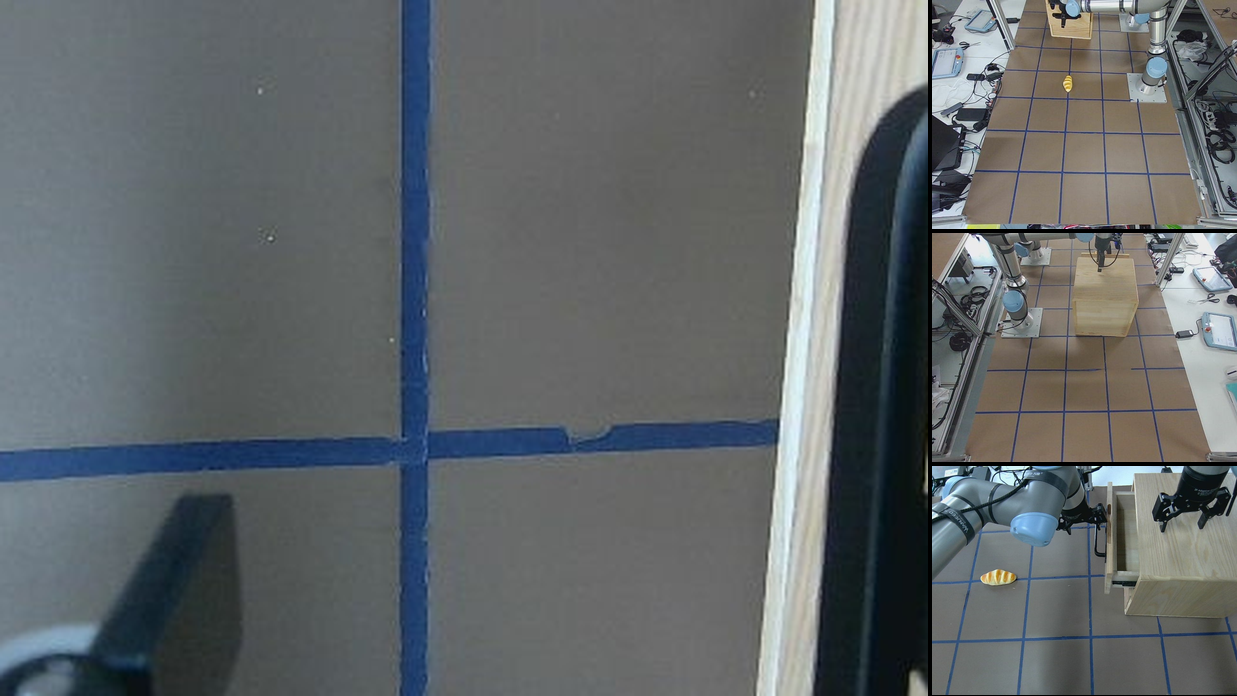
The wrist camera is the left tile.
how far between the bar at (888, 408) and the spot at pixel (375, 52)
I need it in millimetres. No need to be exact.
265mm
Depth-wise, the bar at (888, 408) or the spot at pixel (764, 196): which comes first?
The bar at (888, 408)
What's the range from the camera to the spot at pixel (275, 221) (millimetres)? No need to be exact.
366mm
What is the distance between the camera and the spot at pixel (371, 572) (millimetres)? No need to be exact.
391mm
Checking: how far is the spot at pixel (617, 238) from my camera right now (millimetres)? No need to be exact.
383mm
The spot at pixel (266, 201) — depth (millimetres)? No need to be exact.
365mm
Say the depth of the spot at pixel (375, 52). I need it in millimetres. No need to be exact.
362mm
